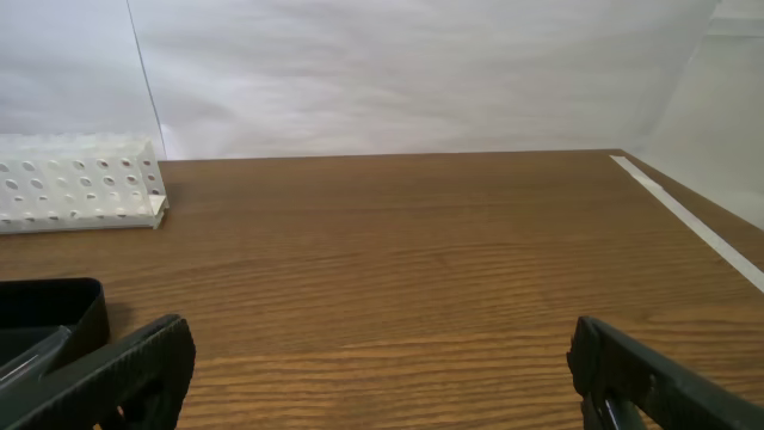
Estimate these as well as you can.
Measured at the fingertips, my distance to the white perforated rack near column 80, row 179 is 17.2 inches.
